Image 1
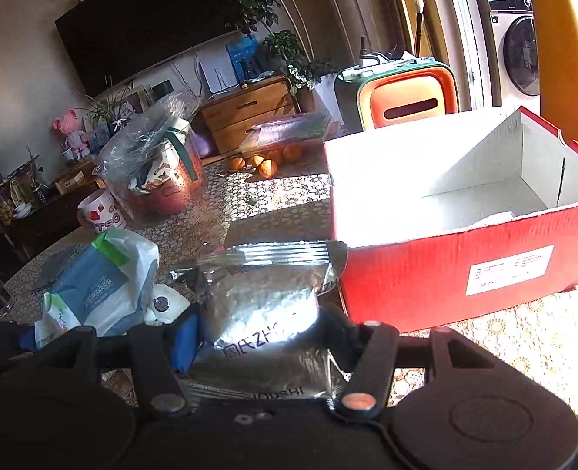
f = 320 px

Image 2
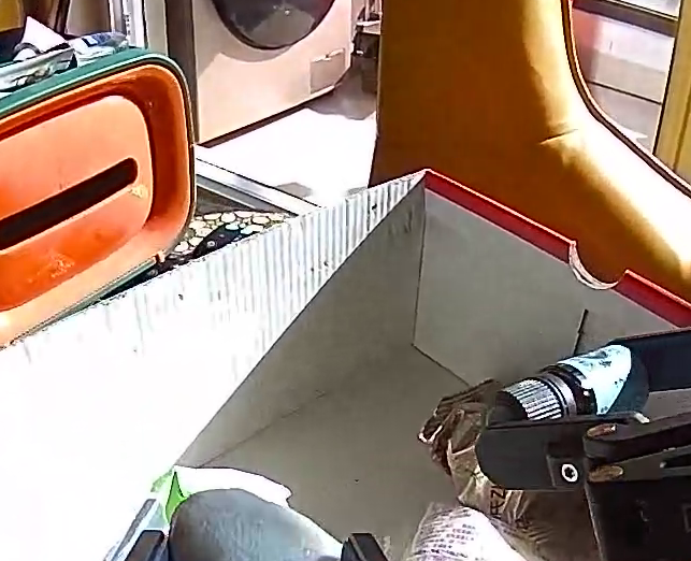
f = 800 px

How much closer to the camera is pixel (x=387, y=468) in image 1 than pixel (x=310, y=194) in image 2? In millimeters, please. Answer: 1648 mm
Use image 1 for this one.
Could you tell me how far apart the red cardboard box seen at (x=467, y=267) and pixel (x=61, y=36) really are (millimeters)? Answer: 2435 mm
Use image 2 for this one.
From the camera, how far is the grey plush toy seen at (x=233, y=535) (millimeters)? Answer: 139 mm
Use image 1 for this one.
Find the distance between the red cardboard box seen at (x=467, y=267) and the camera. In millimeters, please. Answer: 208 mm
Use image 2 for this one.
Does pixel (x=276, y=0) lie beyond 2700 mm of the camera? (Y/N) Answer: N
